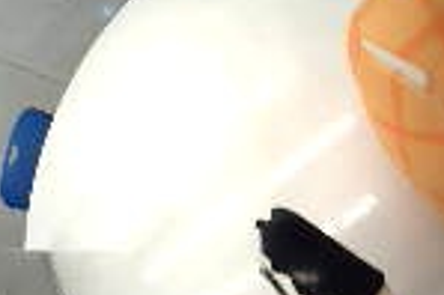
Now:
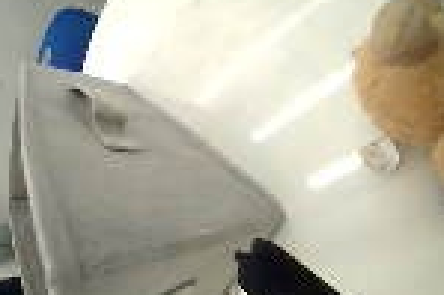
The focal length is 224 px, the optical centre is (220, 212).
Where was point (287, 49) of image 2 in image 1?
out of view
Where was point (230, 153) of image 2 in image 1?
out of view
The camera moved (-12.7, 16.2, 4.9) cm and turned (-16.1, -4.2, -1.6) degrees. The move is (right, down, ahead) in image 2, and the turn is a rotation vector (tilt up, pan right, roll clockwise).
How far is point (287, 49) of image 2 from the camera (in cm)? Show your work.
Same point in image 1: out of view, so can't triangulate
Depth ≈ 15.3 cm
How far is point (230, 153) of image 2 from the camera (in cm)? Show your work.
Same point in image 1: out of view, so can't triangulate
Depth ≈ 20.0 cm
